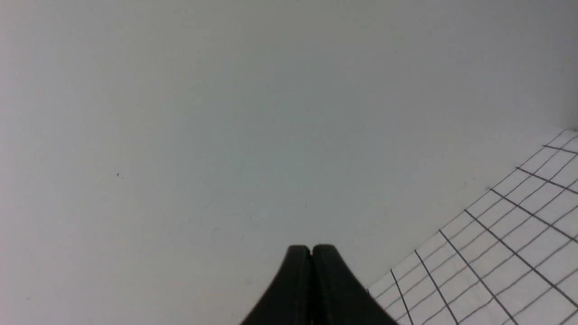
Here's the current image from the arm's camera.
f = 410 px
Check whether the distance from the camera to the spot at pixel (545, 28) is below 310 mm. nope
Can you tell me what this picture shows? It shows a tilted view of a plain pale grey surface beside a white area with dark grid lines, with a black pointed shape poking up from the bottom edge.
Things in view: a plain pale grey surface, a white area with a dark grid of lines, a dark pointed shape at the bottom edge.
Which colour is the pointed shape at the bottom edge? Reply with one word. Black
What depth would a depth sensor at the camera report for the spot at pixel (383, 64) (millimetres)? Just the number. 567
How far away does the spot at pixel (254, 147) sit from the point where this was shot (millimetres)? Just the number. 597
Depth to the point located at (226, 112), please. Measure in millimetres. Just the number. 583
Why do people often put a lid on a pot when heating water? A lid keeps the heat in, so the water boils faster.
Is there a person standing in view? No, there isn't.
